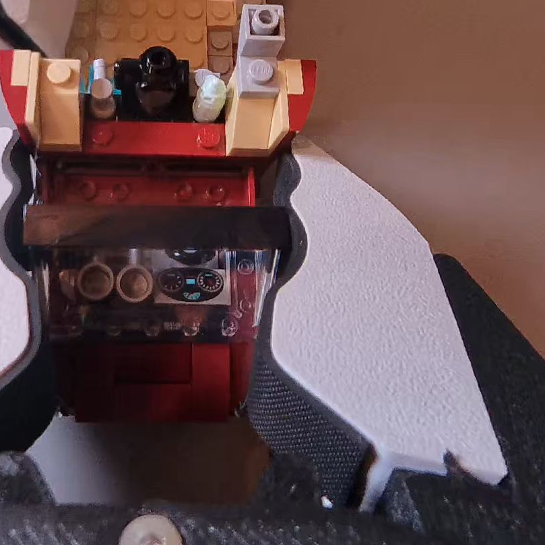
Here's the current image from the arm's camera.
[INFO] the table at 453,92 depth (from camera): 0.190 m
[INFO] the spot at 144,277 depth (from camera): 0.112 m
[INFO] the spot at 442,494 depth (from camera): 0.069 m
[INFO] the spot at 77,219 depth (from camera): 0.092 m
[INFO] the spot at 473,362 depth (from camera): 0.083 m
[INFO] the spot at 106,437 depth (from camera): 0.147 m
